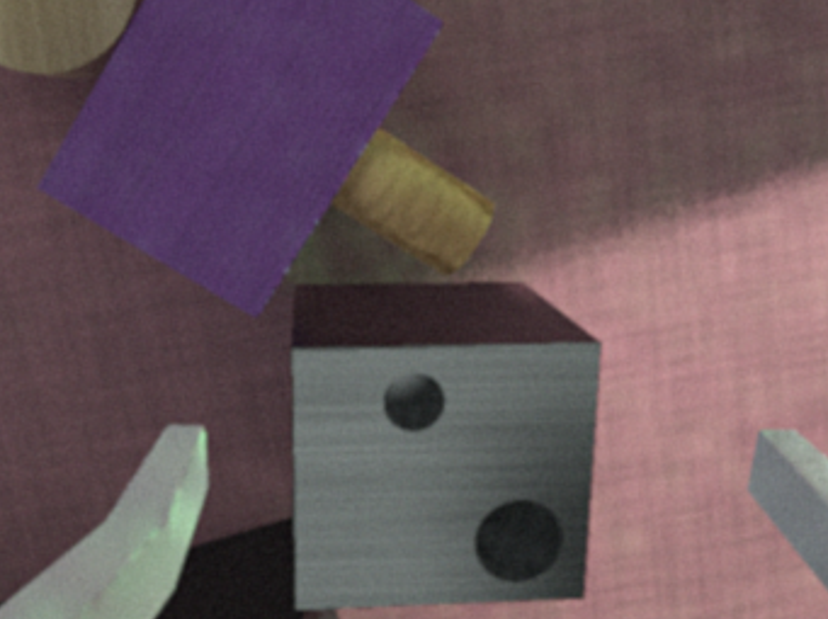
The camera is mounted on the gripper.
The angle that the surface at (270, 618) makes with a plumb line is 0 degrees.
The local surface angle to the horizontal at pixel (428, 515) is 0 degrees.
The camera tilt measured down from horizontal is 74 degrees.
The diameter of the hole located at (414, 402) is 0.5 inches.
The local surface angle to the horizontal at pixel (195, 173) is 0 degrees.
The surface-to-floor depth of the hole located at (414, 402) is 0.6 inches.
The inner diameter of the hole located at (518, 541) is 0.8 inches.
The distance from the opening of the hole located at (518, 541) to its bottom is 1.1 inches.
